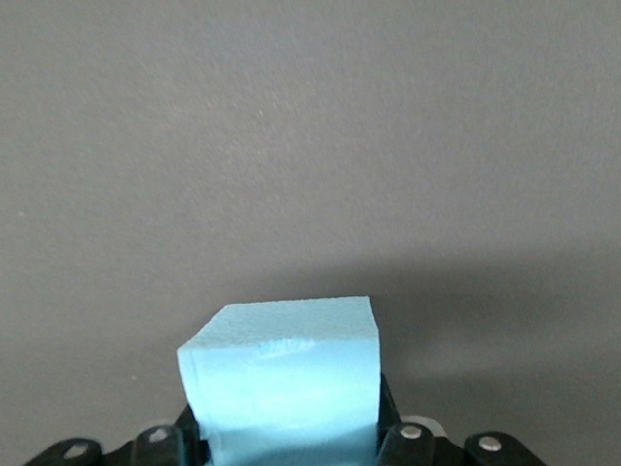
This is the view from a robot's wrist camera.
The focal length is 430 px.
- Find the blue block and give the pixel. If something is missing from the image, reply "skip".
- (288,408)
